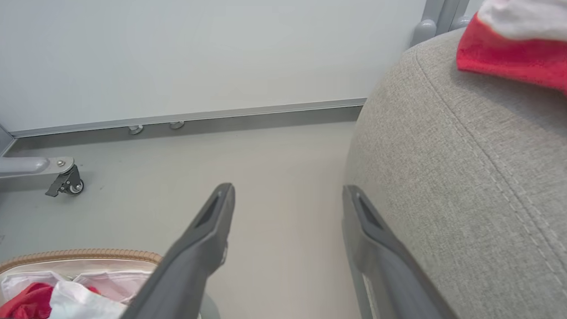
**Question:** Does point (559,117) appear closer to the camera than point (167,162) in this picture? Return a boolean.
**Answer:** True

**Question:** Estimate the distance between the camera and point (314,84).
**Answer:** 58.8cm.

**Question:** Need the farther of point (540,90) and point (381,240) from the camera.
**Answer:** Point (540,90).

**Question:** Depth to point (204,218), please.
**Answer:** 9.0cm.

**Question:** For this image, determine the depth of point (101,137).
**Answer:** 72.5cm.

